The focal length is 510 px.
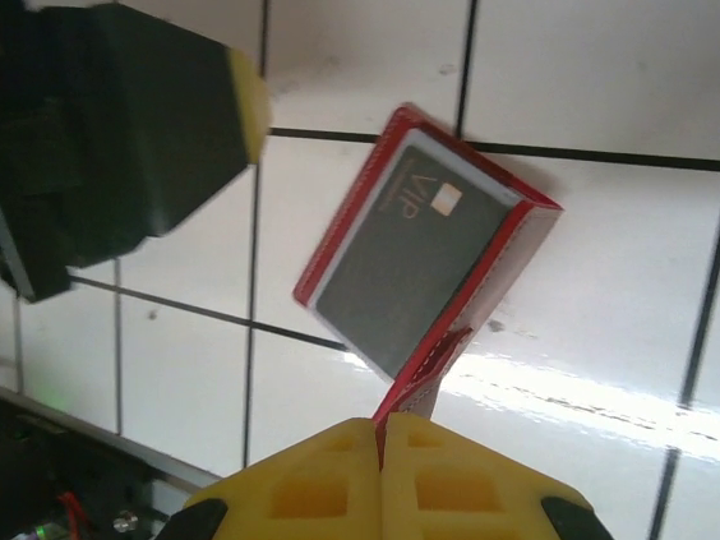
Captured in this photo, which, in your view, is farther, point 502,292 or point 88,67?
point 502,292

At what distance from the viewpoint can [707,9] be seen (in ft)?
0.542

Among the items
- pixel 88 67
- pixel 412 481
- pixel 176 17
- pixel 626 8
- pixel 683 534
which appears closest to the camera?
pixel 412 481

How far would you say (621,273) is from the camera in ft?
0.624

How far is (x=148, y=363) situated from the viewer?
0.308 m

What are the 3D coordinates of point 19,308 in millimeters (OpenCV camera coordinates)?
(-238, 27, 354)

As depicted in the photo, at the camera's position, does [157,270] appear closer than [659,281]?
No

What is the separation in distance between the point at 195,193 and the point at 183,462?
8.85 inches

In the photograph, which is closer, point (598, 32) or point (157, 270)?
point (598, 32)

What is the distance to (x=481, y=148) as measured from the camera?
204 mm

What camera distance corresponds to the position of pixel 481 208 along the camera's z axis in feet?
0.624

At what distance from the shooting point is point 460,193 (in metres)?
0.195

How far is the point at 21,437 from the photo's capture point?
1.155 feet

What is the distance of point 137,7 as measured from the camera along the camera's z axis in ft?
0.879

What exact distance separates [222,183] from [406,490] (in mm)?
112

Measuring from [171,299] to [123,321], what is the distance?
0.045m

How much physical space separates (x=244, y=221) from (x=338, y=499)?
0.205 metres

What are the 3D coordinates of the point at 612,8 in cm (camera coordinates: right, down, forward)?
(9.1, -9.4, 17.7)

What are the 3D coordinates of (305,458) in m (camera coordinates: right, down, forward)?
(-0.008, 0.028, 0.075)

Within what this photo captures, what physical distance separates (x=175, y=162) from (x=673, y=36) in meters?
0.171

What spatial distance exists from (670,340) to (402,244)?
10.9 centimetres

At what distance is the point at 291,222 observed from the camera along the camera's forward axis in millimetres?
249

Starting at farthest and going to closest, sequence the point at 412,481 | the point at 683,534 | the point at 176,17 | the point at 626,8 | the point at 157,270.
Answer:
the point at 157,270
the point at 176,17
the point at 683,534
the point at 626,8
the point at 412,481
